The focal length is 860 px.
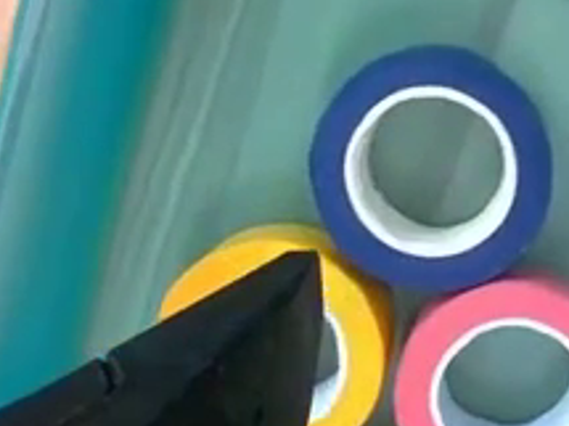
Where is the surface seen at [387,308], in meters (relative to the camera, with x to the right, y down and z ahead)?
(0.028, 0.025, 0.231)

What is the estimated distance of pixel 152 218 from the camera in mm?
258

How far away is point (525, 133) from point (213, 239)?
0.317ft

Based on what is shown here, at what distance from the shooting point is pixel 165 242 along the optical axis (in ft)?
0.847

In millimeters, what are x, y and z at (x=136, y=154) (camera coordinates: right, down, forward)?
(-39, -17, 254)

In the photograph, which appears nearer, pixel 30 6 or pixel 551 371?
pixel 30 6

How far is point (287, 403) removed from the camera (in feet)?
0.315

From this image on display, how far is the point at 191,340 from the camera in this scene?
0.085 metres

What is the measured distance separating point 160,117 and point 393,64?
7.3 cm

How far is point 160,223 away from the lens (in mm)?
257

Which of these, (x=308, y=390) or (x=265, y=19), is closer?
(x=308, y=390)

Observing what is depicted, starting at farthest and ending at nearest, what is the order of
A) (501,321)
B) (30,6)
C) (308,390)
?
(501,321) > (30,6) > (308,390)

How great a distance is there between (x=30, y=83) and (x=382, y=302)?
0.099 meters

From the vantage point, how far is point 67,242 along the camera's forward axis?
0.247 meters

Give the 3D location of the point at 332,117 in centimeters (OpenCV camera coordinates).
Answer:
(1.2, -2.4, 21.5)

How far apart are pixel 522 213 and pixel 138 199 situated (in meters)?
0.110

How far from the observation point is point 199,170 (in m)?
0.252

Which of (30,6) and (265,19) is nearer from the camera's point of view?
(30,6)

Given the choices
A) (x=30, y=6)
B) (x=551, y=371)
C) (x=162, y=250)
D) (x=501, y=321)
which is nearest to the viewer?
(x=30, y=6)

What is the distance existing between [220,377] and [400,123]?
0.543ft

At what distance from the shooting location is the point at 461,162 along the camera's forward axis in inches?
9.21

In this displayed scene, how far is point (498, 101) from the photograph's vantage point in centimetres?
20.4

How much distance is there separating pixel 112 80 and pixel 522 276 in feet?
0.388
